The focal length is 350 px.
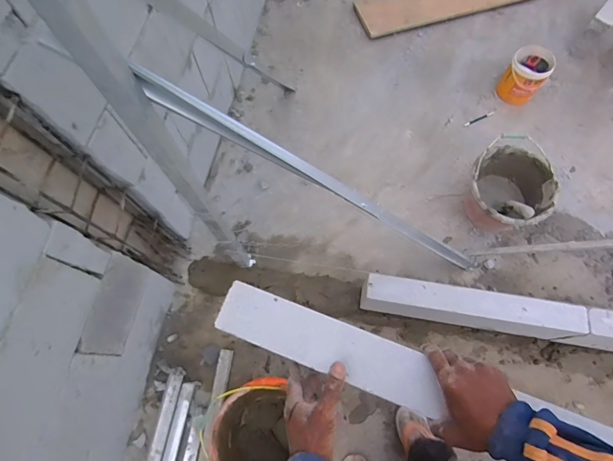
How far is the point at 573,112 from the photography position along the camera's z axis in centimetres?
153.4

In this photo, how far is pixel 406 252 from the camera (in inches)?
50.90

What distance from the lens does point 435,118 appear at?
60.49 inches

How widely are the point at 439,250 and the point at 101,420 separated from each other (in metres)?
1.072

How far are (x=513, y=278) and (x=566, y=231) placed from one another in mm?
317

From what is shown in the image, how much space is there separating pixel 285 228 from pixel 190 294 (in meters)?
0.423

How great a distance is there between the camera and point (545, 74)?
147.5 cm

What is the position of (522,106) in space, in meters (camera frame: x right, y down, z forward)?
(0.957, -0.547, 1.558)

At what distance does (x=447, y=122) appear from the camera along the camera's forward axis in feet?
5.073

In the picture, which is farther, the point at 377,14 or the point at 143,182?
the point at 377,14

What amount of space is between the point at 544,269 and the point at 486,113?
0.716 meters

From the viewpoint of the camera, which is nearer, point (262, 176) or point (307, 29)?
point (262, 176)

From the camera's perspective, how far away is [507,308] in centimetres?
101.4

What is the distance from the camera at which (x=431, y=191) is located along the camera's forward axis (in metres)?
1.397

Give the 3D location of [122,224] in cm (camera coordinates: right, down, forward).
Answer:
(-54.4, -1.8, 103.9)

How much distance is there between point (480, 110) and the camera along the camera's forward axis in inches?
61.59

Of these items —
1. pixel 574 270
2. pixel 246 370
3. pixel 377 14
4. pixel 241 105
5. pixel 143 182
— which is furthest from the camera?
pixel 377 14

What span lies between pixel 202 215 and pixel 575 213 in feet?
4.653

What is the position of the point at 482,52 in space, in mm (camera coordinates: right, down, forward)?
(863, -873, 1727)

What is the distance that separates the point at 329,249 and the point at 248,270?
0.308 m

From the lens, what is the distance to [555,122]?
1.499 m

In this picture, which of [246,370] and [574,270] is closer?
[246,370]

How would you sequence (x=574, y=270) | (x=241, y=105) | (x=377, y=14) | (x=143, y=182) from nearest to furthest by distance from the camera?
(x=143, y=182), (x=574, y=270), (x=241, y=105), (x=377, y=14)
